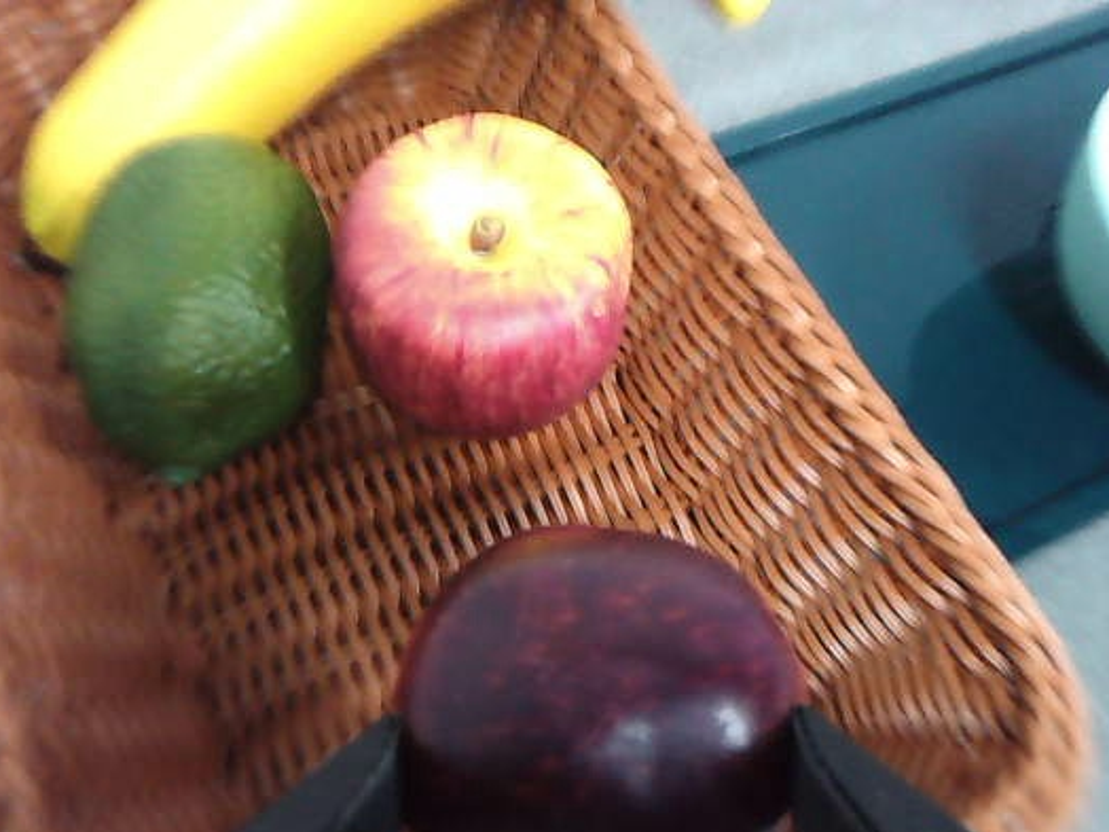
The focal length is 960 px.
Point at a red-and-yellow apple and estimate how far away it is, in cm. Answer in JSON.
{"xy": [483, 267], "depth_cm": 20.7}
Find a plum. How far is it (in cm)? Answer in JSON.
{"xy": [600, 727], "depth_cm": 10.7}
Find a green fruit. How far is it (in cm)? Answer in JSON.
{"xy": [195, 297], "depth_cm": 20.9}
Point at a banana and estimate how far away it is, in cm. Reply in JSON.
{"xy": [206, 73], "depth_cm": 23.3}
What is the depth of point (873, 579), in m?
0.220
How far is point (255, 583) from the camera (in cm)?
23.8
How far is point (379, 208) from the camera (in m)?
0.209
